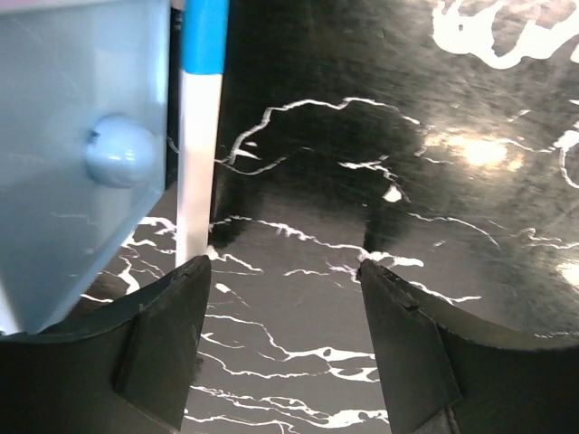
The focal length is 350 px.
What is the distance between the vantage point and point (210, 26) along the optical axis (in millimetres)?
103

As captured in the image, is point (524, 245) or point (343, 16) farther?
point (524, 245)

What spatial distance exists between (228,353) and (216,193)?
3.99 inches

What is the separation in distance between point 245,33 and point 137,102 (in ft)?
0.13

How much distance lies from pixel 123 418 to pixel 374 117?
4.28 inches

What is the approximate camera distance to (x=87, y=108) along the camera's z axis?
87 millimetres

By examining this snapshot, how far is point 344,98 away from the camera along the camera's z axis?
116 millimetres

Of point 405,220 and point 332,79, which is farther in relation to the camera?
point 405,220

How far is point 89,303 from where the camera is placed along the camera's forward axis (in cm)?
18.8

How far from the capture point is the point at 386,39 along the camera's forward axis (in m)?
0.10

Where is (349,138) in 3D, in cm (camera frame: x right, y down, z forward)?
(2.0, -2.8, 12.3)

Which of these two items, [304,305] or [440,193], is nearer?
[440,193]

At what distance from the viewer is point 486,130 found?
4.55 inches

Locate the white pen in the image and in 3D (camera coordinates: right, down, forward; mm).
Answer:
(198, 172), at (-33, -17, 127)

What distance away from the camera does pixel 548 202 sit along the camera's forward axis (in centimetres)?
12.6

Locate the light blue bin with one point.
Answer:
(72, 200)

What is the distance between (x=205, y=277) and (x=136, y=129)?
6.3cm

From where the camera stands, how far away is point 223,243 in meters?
0.15

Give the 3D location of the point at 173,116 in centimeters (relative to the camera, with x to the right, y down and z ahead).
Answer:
(-4.2, -3.8, 12.7)
